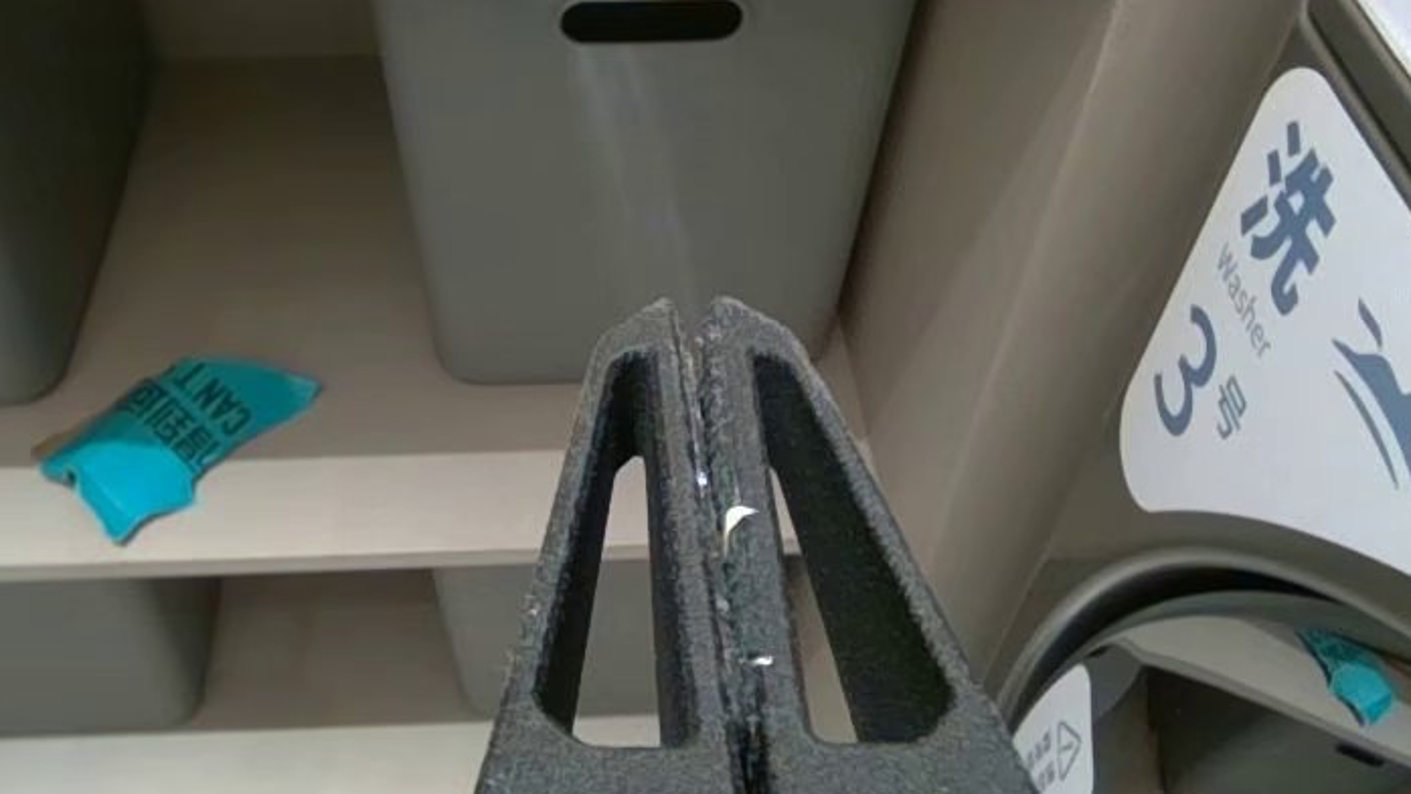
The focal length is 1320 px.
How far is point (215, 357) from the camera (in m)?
0.786
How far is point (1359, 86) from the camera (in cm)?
30.6
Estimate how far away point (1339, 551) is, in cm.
32.4
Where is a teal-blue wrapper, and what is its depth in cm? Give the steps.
Pixel: (136, 462)
Edge pixels: (88, 503), (263, 367)
Apparent span = √((263 - 88)² + (503 - 367)²) = 222 px
Actual span ≈ 12.3 cm
Distance = focal length · actual span / apparent span = 1320 · 12.3 / 222 = 73.1 cm
